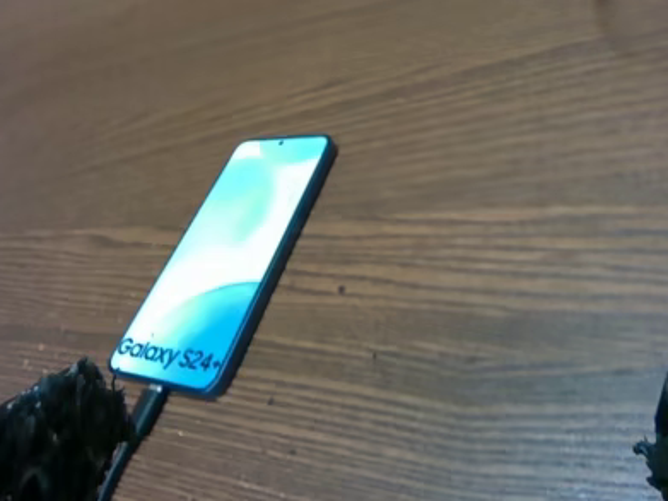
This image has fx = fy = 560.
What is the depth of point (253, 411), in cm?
23.9
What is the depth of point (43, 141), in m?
0.498
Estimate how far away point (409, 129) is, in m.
0.323
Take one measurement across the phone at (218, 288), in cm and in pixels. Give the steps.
True size ≈ 15.7 cm
Endpoints: (161, 384), (309, 136)
Apparent size = sqrt((309 - 161)^2 + (384 - 136)^2) = 289 px
